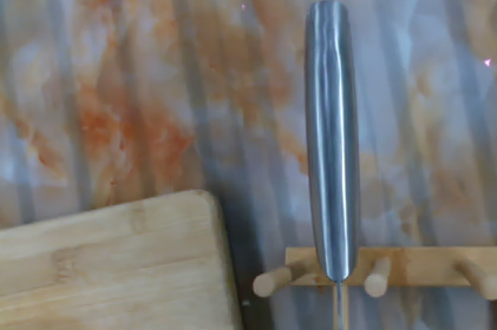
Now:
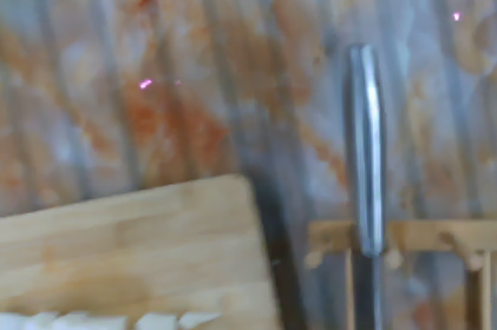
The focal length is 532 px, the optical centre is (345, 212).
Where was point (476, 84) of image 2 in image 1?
[494, 76]
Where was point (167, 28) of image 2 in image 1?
[130, 23]
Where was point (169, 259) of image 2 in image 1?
[114, 295]
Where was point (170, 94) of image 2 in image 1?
[129, 98]
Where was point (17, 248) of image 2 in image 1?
out of view
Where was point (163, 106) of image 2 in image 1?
[120, 112]
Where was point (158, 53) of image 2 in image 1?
[119, 51]
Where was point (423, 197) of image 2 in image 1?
[431, 217]
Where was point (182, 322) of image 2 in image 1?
out of view
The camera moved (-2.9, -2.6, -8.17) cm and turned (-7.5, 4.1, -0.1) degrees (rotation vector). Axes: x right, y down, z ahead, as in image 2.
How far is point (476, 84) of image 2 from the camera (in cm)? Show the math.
Same point in image 1: (494, 76)
Lens distortion: small
Corrected for the turn = (494, 76) rotated by (7.5, -4.1, 0.1) degrees = (459, 2)
Shift in y = 2 - 84 = -82 px
Pixels from centre = 2 - 212 = -210 px
Depth = (focal length * move down - pixels from centre * move ahead) / shift = (532 * (-2.6) - (-210) * (-8.17)) / (-82) = (-1383.2 - 1715.7) / (-82) = -3098.9 / (-82) = 37.8 cm
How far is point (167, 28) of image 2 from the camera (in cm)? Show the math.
Same point in image 1: (130, 23)
Lens distortion: small
Corrected for the turn = (130, 23) rotated by (7.5, -4.1, 0.1) degrees = (70, -68)
Shift in x = 70 - 167 = -97 px
Pixels from centre = 70 - 345 = -275 px
Depth = (focal length * move right - pixels from centre * move ahead) / shift = (532 * (-2.9) - (-275) * (-8.17)) / (-97) = (-1542.8 - 2246.75) / (-97) = -3789.55 / (-97) = 39.1 cm
